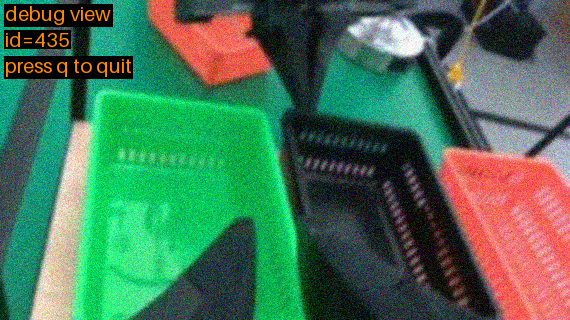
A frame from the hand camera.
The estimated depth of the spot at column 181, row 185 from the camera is 0.325 m.
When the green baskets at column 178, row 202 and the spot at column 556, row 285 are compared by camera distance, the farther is the spot at column 556, row 285.
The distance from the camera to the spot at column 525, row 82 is 2.720 m.
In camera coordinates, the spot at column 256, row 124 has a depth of 0.316 m.
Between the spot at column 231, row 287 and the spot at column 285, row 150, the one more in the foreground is the spot at column 231, row 287.
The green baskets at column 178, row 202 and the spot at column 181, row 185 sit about 0.015 m from each other.
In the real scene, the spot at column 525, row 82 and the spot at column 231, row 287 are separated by 2.986 m, point to point.
